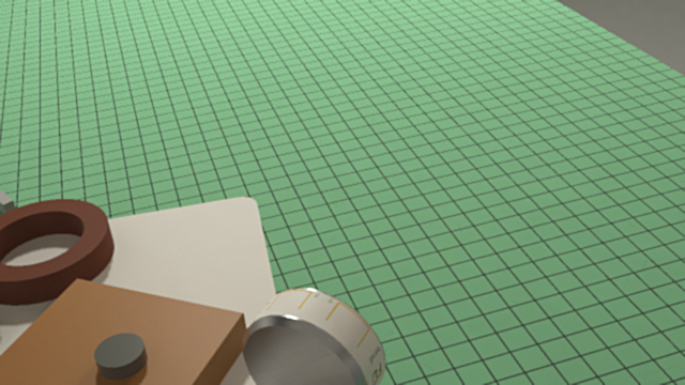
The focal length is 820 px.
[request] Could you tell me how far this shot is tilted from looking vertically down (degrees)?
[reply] about 58 deg
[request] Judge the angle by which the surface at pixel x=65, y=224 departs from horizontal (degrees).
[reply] about 90 deg
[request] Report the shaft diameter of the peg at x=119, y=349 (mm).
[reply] about 32 mm
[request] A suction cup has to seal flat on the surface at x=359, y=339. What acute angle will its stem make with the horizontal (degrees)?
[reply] about 39 deg
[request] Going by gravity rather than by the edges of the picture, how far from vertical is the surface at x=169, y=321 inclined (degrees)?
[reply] about 90 deg
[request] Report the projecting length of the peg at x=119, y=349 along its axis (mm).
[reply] about 11 mm
